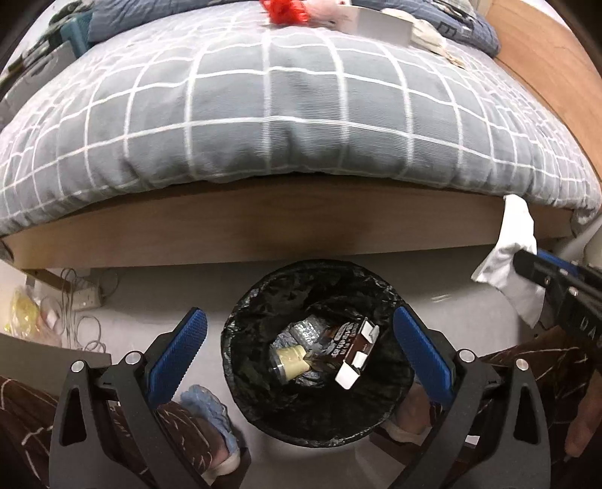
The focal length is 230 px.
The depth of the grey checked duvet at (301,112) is 12.2 cm.
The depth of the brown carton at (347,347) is 35.6 cm.
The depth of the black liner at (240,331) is 30.7 cm.
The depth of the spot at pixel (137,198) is 17.8 cm.
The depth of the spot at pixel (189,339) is 9.0 cm.
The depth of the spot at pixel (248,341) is 34.0 cm.
